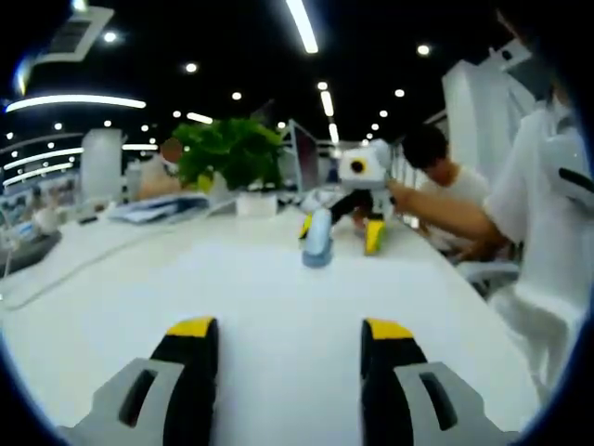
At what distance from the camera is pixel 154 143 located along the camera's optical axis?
4.050m

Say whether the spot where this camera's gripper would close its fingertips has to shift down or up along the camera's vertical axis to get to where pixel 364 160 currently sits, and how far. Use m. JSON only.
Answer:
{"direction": "up", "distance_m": 0.158}

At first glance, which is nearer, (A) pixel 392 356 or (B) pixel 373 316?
(A) pixel 392 356

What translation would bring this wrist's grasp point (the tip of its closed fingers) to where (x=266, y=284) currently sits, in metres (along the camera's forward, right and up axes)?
(0.050, -0.025, 0.001)

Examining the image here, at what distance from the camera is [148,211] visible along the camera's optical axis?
1.329ft

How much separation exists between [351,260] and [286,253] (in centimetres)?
8.1

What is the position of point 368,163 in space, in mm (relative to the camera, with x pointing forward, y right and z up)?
(281, 109, 102)

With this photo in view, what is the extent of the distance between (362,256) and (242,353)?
0.606 ft

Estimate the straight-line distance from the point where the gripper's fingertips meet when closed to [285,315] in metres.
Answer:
0.016

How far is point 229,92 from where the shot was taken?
3304 millimetres

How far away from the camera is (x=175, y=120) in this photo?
393.9cm

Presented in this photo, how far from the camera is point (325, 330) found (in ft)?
0.389

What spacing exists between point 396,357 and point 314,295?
0.324 feet

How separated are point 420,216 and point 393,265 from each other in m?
0.192

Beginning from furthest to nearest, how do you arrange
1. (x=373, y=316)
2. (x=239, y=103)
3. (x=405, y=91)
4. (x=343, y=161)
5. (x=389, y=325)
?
(x=239, y=103) → (x=405, y=91) → (x=343, y=161) → (x=373, y=316) → (x=389, y=325)

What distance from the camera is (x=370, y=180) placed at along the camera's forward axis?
29.0 centimetres

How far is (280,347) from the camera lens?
0.341 ft

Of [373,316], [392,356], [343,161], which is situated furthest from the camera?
[343,161]

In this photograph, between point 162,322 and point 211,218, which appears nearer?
point 162,322

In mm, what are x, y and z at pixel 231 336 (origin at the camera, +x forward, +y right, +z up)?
(109, -42, -68)

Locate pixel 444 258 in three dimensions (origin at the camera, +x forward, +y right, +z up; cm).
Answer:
(22.2, 20.7, -4.0)

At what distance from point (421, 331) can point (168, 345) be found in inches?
6.02

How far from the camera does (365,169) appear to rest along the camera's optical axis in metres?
0.288

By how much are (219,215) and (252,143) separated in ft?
0.669

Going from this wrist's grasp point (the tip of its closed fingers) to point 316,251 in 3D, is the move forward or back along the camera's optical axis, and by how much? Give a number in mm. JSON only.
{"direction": "forward", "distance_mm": 58}

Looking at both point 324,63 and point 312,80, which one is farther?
point 312,80

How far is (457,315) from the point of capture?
112 mm
